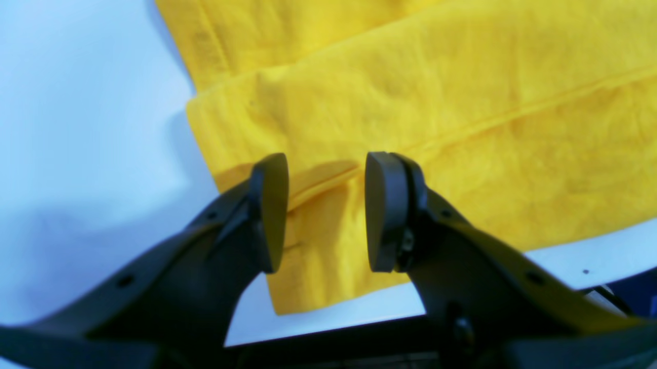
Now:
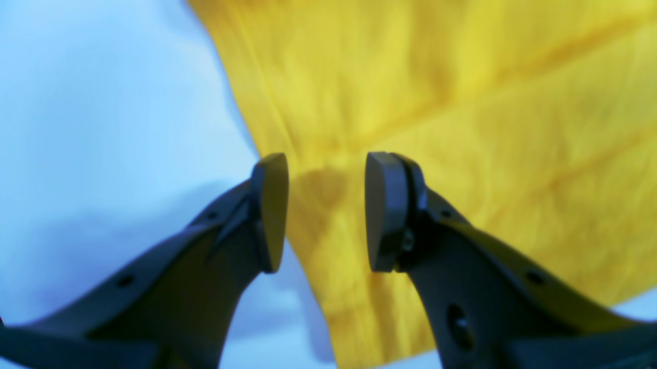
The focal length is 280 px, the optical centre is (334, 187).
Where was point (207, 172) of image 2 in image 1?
[145, 92]
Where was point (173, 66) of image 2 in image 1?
out of view
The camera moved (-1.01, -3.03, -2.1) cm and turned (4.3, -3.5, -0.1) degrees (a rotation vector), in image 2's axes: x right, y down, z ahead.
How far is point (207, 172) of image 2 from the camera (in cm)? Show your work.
In image 1: (145, 92)
Lens distortion: small
With the camera's turn undone = (145, 92) rotated by (-4.3, 3.5, 0.1) degrees = (173, 118)
Shift in y = 118 − 172 = -54 px
Pixels from centre = 118 − 187 = -69 px
Depth = (focal length × move down − pixels from centre × move ahead) / shift = (280 × (-3.03) − (-69) × (-2.1)) / (-54) = (-848.4 − 144.9) / (-54) = -993.3 / (-54) = 18.4 cm
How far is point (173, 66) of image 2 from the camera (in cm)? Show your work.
In image 1: out of view, so can't triangulate
Depth ≈ 17.5 cm
